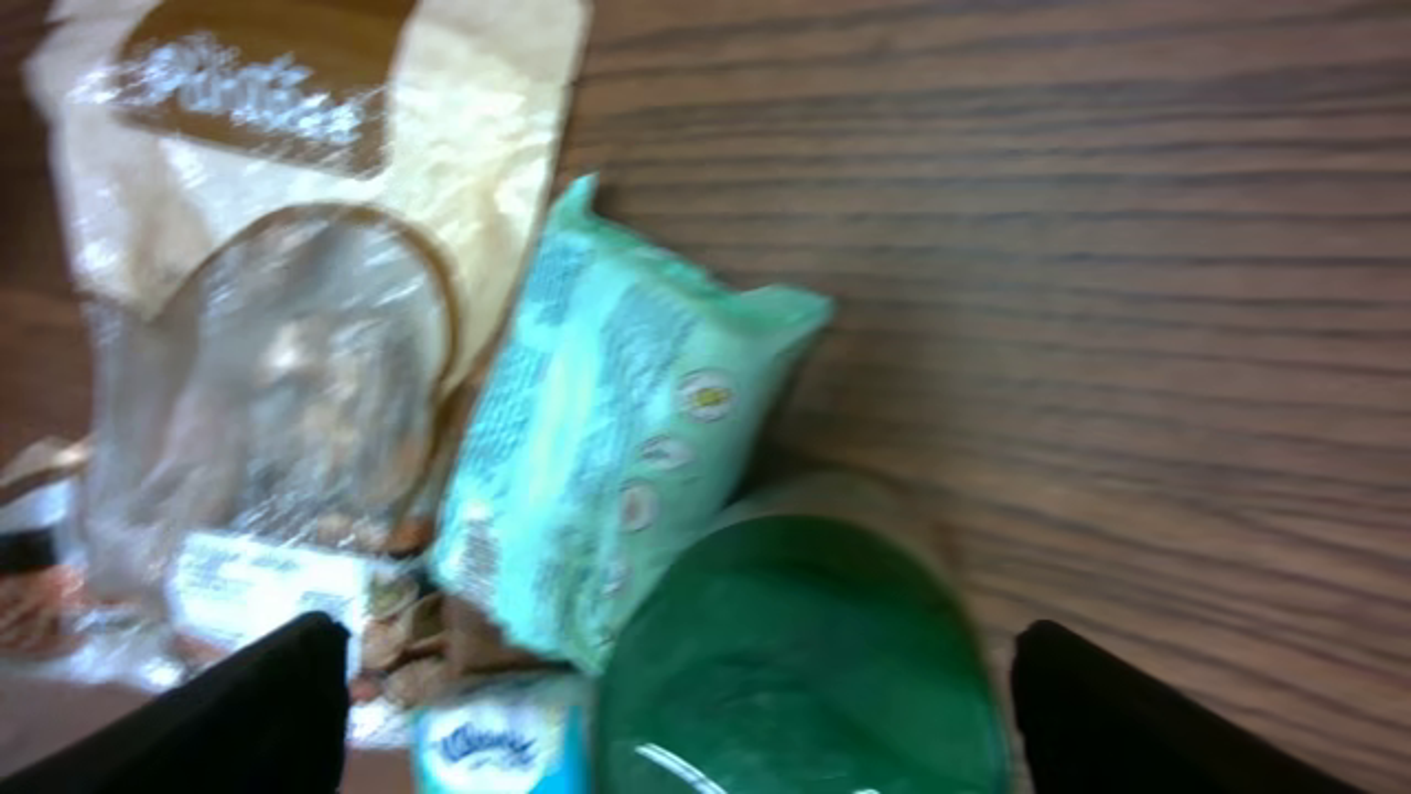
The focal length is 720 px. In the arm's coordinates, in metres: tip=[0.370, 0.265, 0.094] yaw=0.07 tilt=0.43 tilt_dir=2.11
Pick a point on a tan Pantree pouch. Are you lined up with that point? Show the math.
Tan Pantree pouch: at (305, 142)
Where the gripper would land: (777, 505)
Gap right in the picture ≈ -0.125 m
Gap up in the picture ≈ 0.098 m
Picture right, in the arm's axes = (cos(yaw), sin(yaw)) = (cos(0.07), sin(0.07)) = (0.998, 0.070)
Picture up, in the arm's axes = (-sin(yaw), cos(yaw)) = (-0.070, 0.998)
Move = gap right * picture right + gap up * picture up = -0.125 * (0.998, 0.070) + 0.098 * (-0.070, 0.998) = (-0.132, 0.089) m
Goal = tip + move = (0.370, 0.265) + (-0.132, 0.089) = (0.238, 0.354) m
Length of the move = sqrt((-0.132)^2 + 0.089^2) = 0.159 m
Lined up (within 0.02 m)? 0.159 >= 0.02, so no
